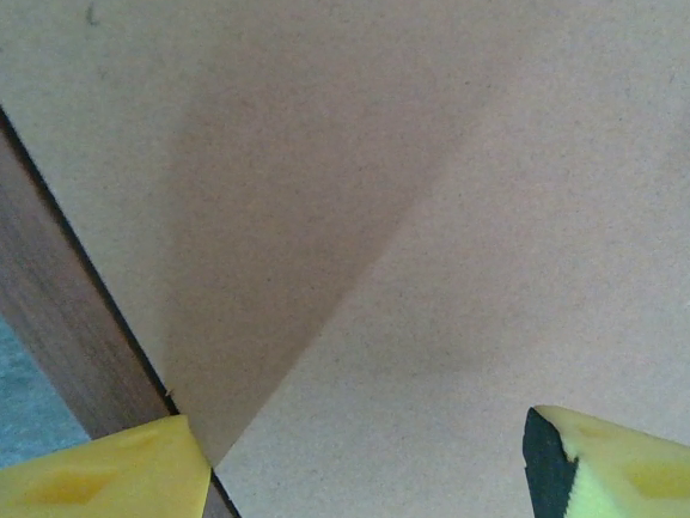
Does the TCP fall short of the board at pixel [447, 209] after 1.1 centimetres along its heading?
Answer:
Yes
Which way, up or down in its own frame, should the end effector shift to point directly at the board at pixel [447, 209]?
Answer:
Up
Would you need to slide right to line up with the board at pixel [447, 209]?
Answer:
Yes
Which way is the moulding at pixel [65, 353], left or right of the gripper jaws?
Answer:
Left
